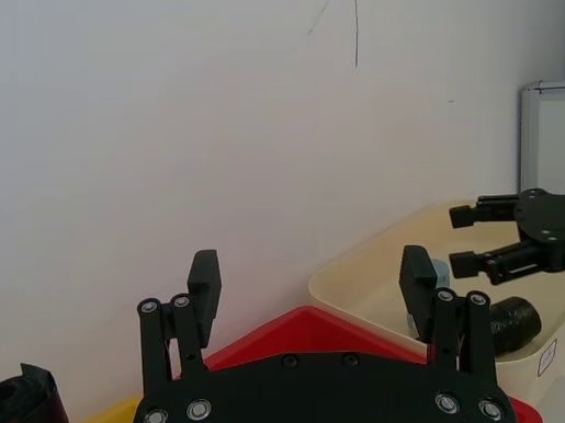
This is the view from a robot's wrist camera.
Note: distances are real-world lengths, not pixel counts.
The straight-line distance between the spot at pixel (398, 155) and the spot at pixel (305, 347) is 28.4 cm.
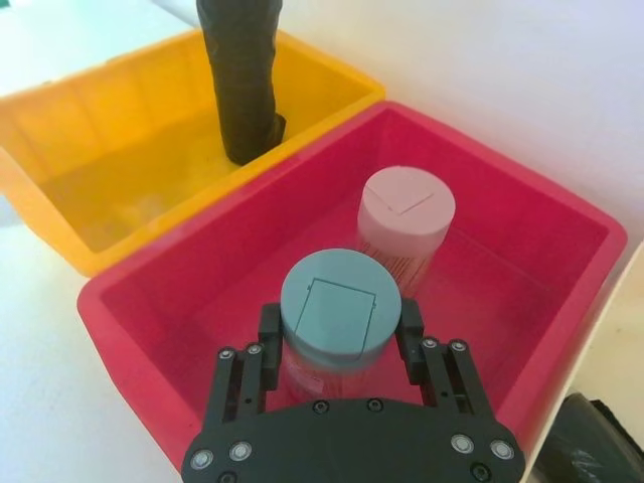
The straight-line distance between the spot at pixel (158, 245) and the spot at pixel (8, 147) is 17.5 cm.
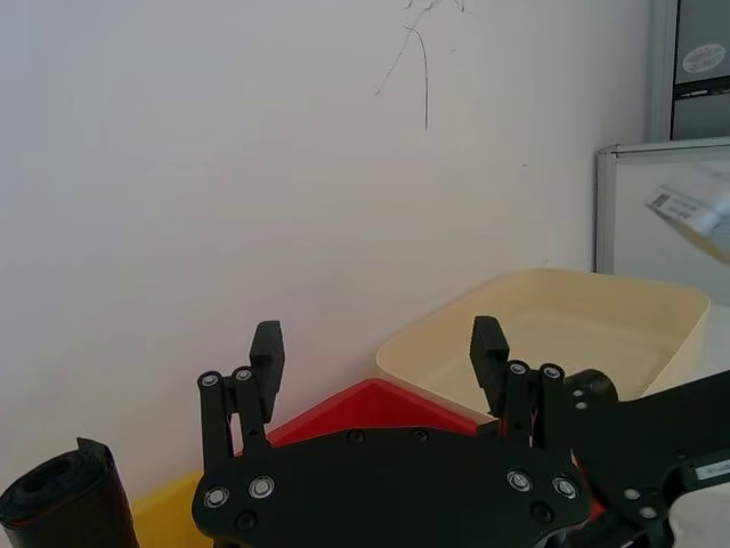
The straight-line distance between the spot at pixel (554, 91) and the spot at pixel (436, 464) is 69.1 cm.
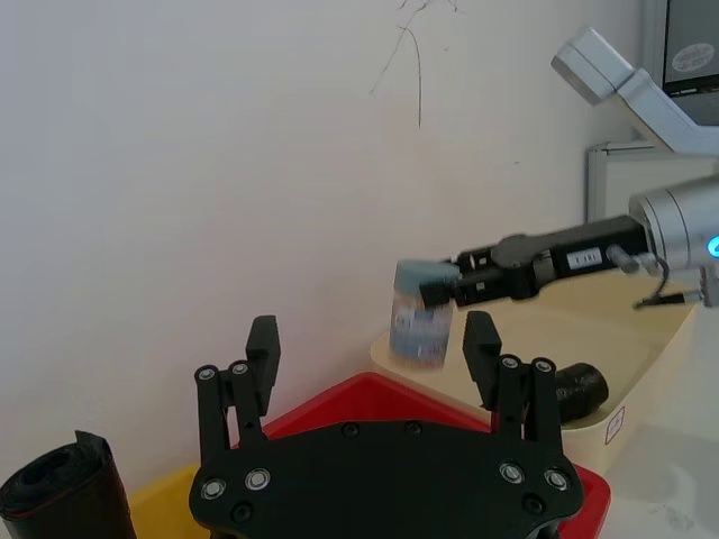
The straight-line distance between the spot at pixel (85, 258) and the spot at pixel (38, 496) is 15.3 cm.
